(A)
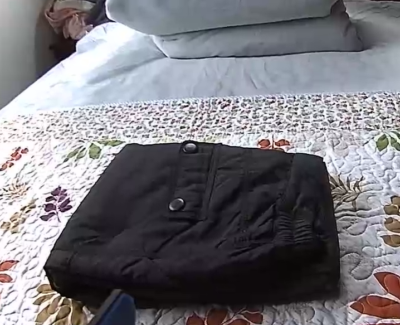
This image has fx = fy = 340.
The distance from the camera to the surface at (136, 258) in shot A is 37.3 centimeters.
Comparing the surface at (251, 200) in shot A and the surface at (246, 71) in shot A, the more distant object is the surface at (246, 71) in shot A.
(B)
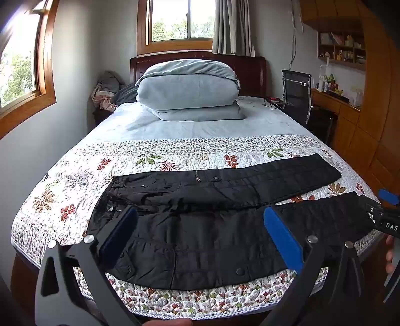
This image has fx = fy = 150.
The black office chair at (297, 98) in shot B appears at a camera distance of 132.3 centimeters.
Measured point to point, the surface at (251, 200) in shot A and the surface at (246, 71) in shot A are 62.3 centimeters apart.
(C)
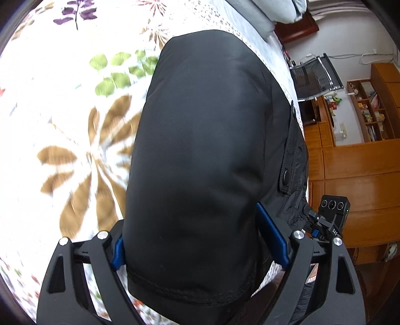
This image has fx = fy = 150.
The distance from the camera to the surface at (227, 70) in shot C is 9.3 centimeters.
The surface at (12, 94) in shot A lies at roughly 177.2 centimeters from the camera.
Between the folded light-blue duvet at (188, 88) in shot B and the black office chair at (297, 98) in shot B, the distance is 121.5 centimeters.
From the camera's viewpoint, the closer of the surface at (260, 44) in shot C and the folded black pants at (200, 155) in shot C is the folded black pants at (200, 155) in shot C.
